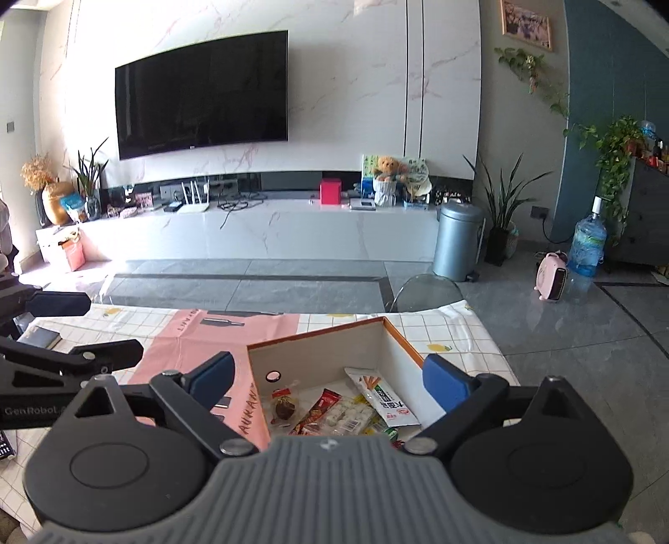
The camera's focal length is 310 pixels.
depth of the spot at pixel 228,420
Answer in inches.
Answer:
15.1
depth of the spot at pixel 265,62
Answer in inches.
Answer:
55.1
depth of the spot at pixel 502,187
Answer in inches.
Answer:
67.0
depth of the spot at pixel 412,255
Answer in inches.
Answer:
70.6
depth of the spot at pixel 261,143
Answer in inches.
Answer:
67.9
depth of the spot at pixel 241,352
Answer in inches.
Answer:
20.2
